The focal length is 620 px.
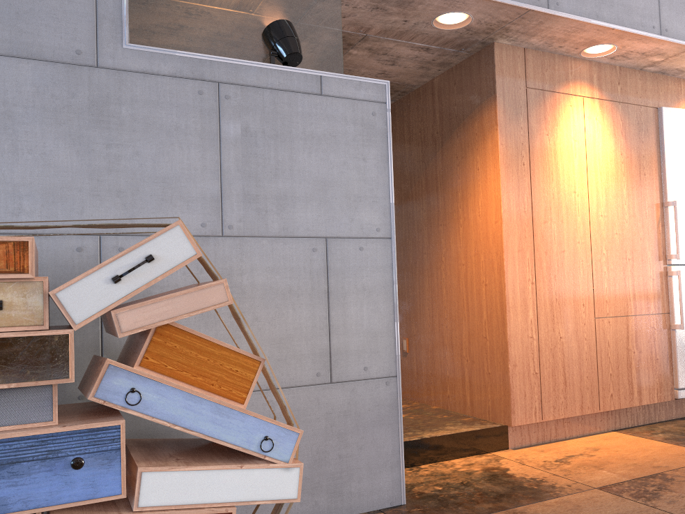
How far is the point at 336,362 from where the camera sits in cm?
295

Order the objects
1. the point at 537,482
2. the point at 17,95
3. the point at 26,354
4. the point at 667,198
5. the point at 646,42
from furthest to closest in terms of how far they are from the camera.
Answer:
the point at 667,198
the point at 646,42
the point at 537,482
the point at 17,95
the point at 26,354

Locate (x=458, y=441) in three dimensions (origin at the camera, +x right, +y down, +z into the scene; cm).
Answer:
(74, 117, 385)

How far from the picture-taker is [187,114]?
2.75 m

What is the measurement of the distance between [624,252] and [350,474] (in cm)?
280

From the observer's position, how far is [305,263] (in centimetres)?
292

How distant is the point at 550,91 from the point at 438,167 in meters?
0.97

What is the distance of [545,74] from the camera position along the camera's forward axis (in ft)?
14.1

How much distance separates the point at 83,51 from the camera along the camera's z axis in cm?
259

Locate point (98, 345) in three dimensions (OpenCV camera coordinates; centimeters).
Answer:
(-98, 36, 253)

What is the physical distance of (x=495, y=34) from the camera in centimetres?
401

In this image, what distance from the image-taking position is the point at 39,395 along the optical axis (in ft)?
5.93

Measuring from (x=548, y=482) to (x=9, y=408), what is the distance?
267cm

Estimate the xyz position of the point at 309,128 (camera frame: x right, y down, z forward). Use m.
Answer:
(-0.16, -0.62, 2.98)

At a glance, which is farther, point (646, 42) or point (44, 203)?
point (646, 42)

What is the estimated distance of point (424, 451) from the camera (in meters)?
3.74

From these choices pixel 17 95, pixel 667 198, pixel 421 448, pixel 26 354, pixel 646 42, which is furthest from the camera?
pixel 667 198

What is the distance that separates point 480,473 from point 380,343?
1109mm

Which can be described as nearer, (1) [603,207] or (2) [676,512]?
(2) [676,512]

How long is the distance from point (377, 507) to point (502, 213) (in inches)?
80.7

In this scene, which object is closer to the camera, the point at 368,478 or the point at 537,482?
the point at 368,478

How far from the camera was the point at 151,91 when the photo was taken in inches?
106

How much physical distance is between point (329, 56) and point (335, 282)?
1.16m
